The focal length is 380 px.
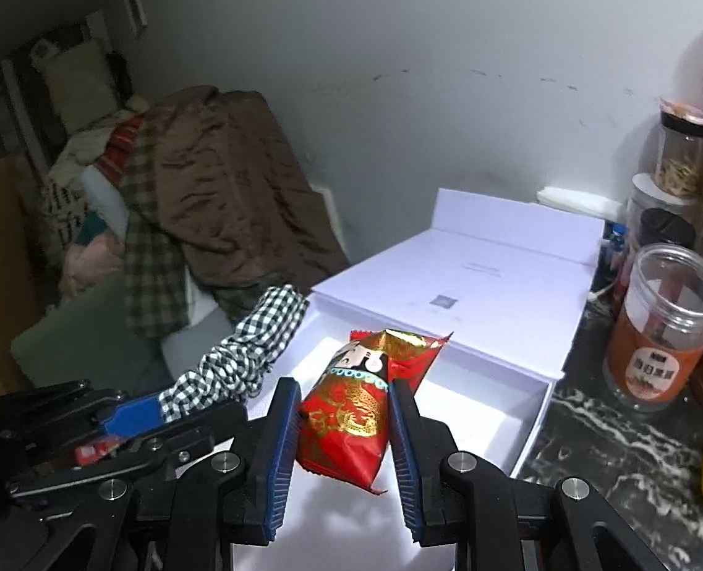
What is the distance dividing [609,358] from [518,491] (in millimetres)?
261

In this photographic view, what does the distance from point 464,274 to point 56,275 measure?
215.9 cm

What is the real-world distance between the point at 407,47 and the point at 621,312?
0.482m

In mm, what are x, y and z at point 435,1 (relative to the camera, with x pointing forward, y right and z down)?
(415, 119, -397)

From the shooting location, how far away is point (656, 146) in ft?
0.996

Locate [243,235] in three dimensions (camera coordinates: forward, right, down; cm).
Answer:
(78.6, -22.9, -10.6)

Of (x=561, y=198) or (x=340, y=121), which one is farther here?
(x=340, y=121)

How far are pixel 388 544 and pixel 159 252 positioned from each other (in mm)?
678

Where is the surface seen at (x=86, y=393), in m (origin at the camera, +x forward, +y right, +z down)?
(0.143, -0.125, 0.051)

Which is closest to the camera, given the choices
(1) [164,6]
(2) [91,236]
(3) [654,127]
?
(3) [654,127]

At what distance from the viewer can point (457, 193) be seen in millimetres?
470

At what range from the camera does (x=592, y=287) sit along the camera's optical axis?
0.356m

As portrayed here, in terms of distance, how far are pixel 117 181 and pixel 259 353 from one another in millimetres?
690

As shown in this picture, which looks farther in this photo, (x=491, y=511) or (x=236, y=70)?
(x=236, y=70)

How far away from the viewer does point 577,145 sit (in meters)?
0.390

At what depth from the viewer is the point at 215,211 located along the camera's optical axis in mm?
740

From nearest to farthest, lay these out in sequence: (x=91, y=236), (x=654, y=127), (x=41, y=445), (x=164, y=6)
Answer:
1. (x=41, y=445)
2. (x=654, y=127)
3. (x=164, y=6)
4. (x=91, y=236)

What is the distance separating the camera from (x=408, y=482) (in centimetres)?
8.0

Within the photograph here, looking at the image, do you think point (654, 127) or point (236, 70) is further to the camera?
point (236, 70)

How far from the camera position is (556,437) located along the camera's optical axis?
0.796ft

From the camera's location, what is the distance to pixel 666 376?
203 mm

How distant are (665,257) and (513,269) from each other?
0.168 m

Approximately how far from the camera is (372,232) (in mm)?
859
